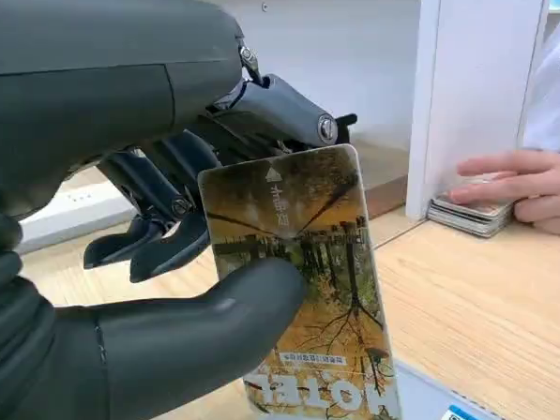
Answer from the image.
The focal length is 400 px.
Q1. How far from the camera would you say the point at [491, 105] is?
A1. about 0.377 metres

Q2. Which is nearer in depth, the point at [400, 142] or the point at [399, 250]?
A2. the point at [399, 250]

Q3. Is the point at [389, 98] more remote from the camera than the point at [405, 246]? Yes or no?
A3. yes

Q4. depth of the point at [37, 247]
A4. about 0.372 metres

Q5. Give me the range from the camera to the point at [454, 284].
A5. about 0.272 metres

